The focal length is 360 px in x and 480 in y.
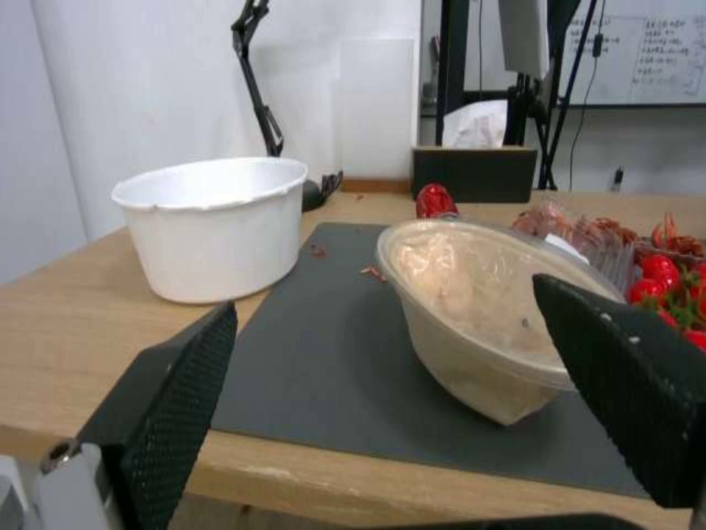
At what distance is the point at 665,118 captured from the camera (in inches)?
93.17

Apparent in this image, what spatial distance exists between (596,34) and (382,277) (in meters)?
2.47

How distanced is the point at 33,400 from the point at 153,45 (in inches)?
28.83

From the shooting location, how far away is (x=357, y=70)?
2.344ft

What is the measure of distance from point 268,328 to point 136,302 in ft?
0.55

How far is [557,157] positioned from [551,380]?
2807 mm

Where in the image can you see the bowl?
[471, 324]

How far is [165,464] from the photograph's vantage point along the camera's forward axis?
0.08 meters

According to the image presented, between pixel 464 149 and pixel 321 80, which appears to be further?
pixel 321 80

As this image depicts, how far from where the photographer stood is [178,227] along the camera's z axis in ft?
1.16

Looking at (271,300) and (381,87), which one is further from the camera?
(381,87)

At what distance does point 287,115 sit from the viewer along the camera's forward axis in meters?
0.81

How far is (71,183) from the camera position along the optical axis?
879mm

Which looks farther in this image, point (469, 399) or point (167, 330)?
point (167, 330)

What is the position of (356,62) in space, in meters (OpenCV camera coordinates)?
(0.013, -0.309, 0.710)

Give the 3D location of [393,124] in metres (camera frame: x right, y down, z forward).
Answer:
(0.088, -0.225, 0.739)

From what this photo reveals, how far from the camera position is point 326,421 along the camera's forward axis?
25.8 cm

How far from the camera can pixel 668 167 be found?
2.46 metres
